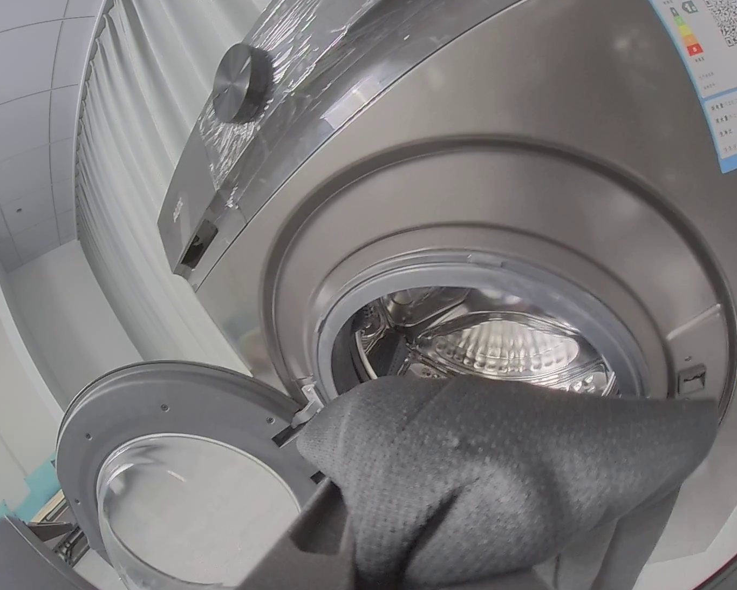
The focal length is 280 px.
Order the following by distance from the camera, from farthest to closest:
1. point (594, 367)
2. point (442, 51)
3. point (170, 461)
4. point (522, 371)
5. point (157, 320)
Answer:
point (157, 320)
point (522, 371)
point (594, 367)
point (170, 461)
point (442, 51)

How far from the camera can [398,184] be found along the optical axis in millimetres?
167

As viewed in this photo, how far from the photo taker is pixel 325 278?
24.2 centimetres

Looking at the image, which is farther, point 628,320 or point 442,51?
point 628,320

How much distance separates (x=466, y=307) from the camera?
20.12 inches

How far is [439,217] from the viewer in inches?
6.59

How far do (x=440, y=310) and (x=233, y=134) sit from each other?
0.457 meters

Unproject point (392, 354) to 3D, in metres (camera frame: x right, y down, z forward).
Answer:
(0.047, 0.117, 0.543)

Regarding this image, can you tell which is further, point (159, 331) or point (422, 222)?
point (159, 331)

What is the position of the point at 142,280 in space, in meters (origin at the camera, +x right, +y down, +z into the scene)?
(-1.824, -0.123, 1.911)

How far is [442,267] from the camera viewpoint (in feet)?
0.576

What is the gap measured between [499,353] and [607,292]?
40.7cm

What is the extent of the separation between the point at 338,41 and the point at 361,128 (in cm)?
5.3

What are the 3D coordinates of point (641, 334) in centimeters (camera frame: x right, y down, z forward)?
(17.1, 2.5, 12.9)

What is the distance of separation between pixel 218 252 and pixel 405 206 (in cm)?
21.7

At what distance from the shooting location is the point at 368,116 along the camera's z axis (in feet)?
0.478

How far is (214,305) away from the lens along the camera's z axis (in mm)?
354

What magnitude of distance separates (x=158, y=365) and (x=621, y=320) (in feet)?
1.454

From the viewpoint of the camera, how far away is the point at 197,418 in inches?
11.27

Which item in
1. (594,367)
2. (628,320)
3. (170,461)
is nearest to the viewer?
(628,320)

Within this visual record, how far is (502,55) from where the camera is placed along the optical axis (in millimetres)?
99

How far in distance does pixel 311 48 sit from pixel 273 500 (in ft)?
1.507

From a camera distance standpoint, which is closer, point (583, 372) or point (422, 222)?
point (422, 222)
